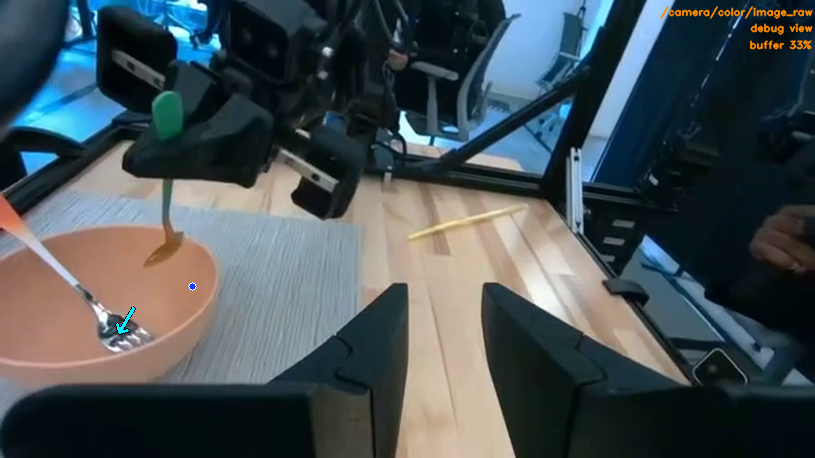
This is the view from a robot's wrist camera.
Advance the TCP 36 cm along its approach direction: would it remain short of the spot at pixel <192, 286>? No.
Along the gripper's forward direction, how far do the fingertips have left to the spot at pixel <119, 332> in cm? Roughly 16.5 cm.
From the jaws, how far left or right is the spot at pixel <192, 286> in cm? Left by 19.1 cm.
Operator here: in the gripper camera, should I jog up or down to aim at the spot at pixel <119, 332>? Down.
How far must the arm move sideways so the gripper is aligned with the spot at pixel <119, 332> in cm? Left by 22.9 cm.
